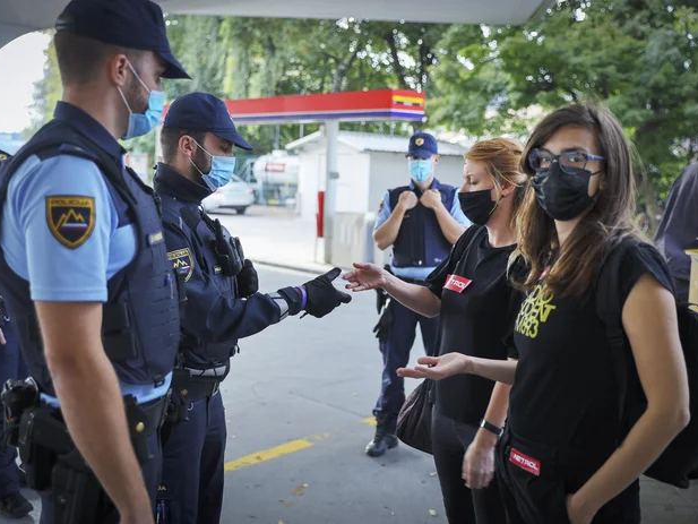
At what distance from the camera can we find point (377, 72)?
27.9m

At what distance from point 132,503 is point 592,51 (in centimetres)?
1460

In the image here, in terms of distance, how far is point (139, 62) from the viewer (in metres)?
1.79

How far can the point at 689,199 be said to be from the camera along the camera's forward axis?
4.89 m

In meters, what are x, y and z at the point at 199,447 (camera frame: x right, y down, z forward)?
(-0.58, 0.73, 2.70)

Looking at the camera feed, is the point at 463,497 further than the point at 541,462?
Yes

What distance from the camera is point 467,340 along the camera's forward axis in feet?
8.74

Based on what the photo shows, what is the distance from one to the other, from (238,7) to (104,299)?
222 inches

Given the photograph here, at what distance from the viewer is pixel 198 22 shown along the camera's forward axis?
2554cm

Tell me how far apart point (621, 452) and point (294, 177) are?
33.6 meters

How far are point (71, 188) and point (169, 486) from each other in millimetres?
1488

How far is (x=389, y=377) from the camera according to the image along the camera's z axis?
4.97 meters

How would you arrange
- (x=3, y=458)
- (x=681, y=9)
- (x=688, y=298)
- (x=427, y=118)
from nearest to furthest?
(x=3, y=458)
(x=688, y=298)
(x=681, y=9)
(x=427, y=118)

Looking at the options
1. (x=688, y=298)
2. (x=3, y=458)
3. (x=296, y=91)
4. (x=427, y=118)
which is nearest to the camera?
(x=3, y=458)

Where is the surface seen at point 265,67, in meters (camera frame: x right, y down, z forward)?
(-3.09, -7.18, 25.45)

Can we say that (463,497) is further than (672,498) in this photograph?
No

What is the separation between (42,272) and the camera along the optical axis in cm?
149

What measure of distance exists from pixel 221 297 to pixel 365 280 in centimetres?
69

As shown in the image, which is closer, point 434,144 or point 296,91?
point 434,144

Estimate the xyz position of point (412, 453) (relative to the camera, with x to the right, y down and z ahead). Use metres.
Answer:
(0.45, 1.36, 4.91)

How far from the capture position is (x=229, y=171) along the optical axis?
315cm

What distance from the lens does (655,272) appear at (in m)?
1.63

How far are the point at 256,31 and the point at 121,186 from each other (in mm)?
24711
